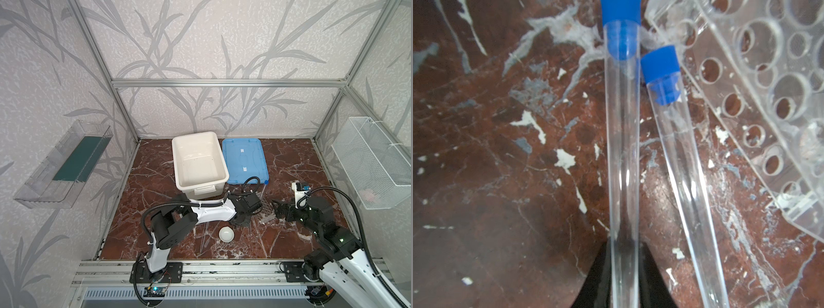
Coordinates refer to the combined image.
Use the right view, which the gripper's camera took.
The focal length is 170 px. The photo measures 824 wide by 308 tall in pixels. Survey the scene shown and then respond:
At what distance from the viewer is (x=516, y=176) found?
88 millimetres

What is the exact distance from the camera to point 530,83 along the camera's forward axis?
81 millimetres

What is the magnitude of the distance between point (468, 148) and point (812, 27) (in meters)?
0.175

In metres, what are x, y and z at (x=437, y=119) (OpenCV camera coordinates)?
(-0.083, -0.015, 0.082)

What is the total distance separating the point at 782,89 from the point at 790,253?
9.5cm

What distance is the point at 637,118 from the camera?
0.273ft

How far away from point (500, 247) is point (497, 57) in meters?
0.089

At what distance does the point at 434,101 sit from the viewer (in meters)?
0.081

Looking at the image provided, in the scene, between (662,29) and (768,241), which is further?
(768,241)

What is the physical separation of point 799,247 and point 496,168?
181mm

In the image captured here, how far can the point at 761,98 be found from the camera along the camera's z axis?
86mm

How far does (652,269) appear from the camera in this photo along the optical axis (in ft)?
0.236

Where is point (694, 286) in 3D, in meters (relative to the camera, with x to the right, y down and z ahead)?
(0.047, 0.076, 0.105)

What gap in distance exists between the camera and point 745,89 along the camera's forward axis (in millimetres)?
85

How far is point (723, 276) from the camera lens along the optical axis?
0.105 meters

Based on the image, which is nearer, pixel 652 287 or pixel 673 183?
pixel 652 287
